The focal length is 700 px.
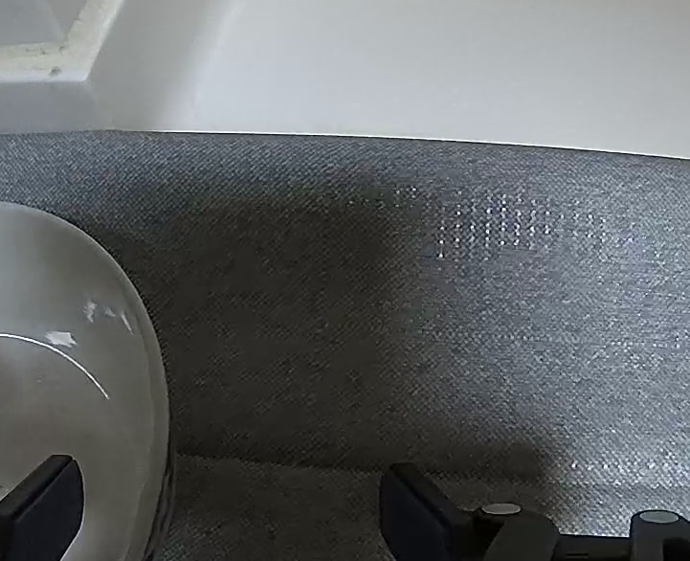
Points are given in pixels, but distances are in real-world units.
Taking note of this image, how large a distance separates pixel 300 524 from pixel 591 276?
9.6 cm

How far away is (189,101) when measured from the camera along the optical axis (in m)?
0.234

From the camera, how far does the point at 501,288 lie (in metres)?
0.181

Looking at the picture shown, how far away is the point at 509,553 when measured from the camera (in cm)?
8.5

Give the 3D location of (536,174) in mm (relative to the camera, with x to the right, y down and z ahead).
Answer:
(53, -29, 190)

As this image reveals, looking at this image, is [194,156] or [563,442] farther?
[194,156]

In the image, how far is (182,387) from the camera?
17.8cm

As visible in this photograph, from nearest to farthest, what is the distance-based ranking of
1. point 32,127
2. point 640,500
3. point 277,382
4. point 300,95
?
point 640,500, point 277,382, point 32,127, point 300,95

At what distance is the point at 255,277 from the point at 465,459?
71 millimetres

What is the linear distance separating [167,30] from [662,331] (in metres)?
0.175

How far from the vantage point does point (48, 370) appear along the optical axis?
15.8 centimetres

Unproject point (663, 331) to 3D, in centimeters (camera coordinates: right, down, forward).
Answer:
(8.3, 1.2, 17.2)

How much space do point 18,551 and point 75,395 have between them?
0.225 feet

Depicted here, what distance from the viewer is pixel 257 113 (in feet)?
0.756

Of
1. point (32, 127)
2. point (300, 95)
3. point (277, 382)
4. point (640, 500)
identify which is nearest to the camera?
point (640, 500)

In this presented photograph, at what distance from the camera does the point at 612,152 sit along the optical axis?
0.192 meters

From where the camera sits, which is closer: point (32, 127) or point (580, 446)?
point (580, 446)

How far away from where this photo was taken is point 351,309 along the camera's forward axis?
0.182 meters

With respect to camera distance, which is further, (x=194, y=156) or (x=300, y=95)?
(x=300, y=95)

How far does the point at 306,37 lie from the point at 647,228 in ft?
0.441

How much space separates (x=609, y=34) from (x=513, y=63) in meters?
0.040

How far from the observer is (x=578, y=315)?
17.6 cm

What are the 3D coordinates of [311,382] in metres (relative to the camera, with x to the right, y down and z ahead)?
(-0.008, 0.025, 0.176)
